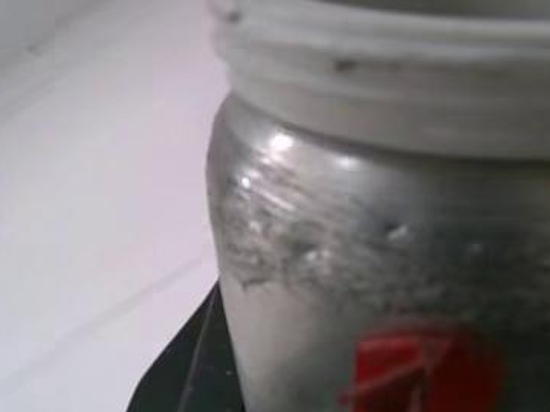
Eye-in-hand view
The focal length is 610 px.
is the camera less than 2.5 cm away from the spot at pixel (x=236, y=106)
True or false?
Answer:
false
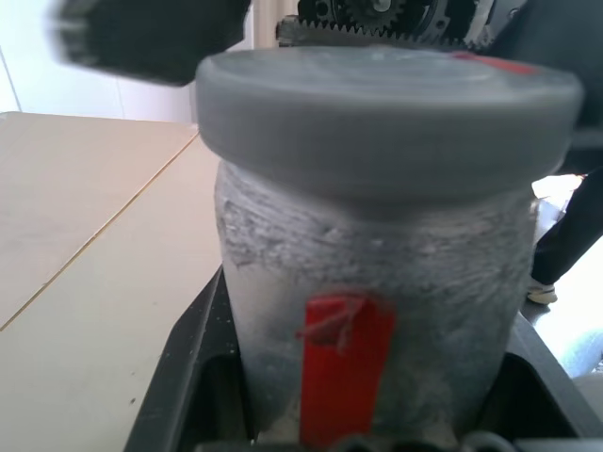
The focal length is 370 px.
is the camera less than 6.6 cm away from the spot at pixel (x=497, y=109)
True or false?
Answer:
true
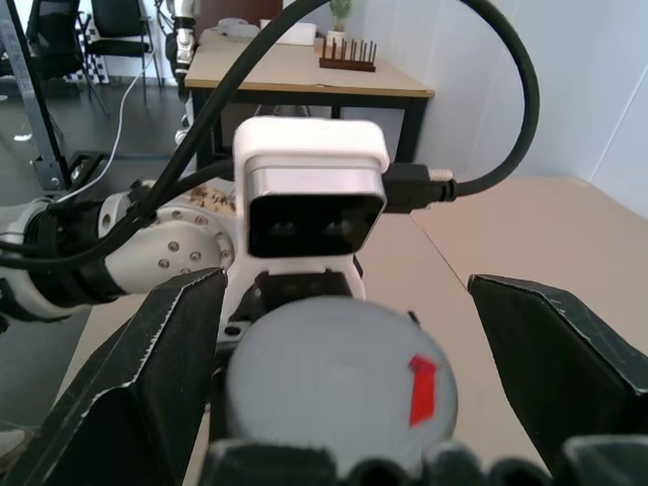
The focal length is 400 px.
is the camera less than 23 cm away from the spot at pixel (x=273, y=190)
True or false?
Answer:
true
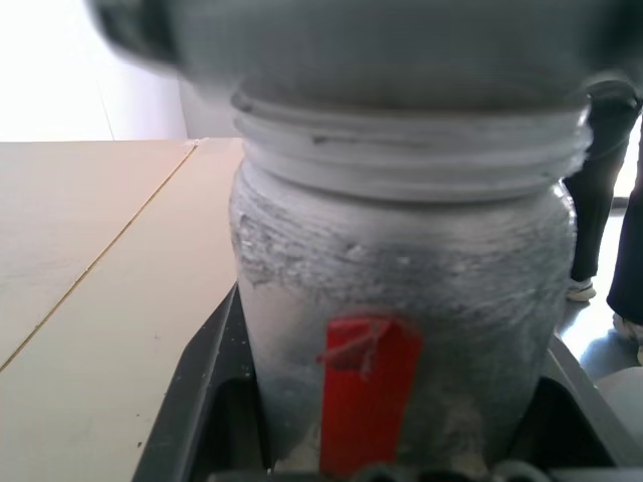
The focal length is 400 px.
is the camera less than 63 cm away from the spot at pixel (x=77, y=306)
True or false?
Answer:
true
